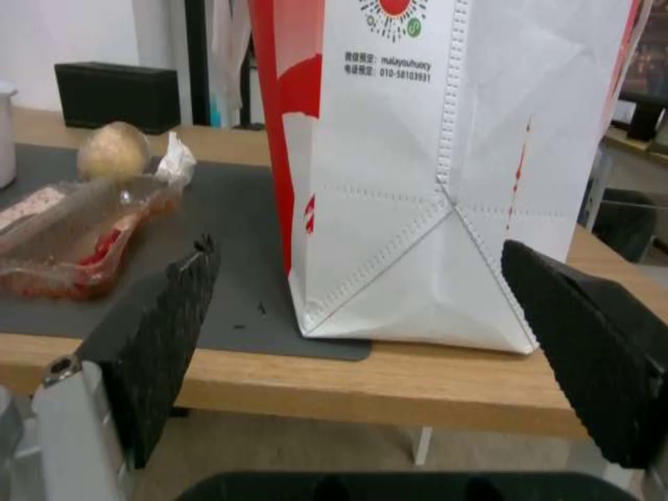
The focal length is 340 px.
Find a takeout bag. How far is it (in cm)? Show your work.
Position in the image: (432, 175)
Endpoints: (274, 177), (587, 177)
Size in the image = 587 - 274 = 313 px
Physical size: about 24.1 cm
Distance = focal length * physical size / size in the image = 340 * 24.1 / 313 = 26.2 cm
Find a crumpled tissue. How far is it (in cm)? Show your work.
Position in the image: (175, 161)
Endpoints: (163, 156), (194, 167)
Size in the image = sqrt((194 - 163)^2 + (167 - 156)^2) = 33 px
Physical size: about 4.6 cm
Distance = focal length * physical size / size in the image = 340 * 4.6 / 33 = 47.4 cm
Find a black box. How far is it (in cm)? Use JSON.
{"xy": [117, 93], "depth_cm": 70.0}
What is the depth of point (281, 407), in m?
0.26
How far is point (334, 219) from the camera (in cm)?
26.1
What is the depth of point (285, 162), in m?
0.28
